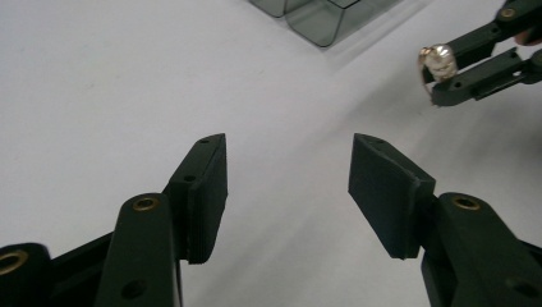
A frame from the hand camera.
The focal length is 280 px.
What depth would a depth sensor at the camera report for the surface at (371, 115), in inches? Approximately 8.9 inches.
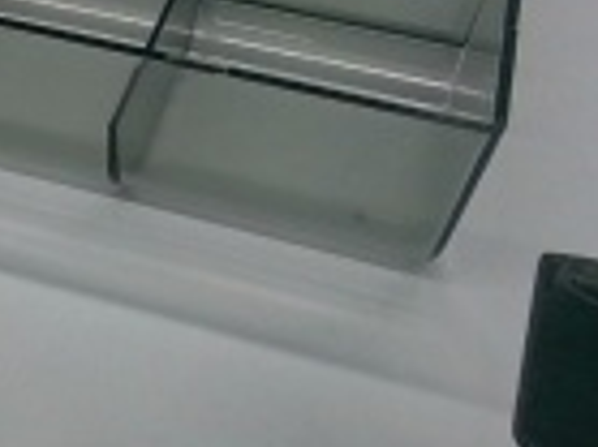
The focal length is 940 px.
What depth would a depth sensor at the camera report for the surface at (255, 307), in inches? Approximately 6.9 inches.
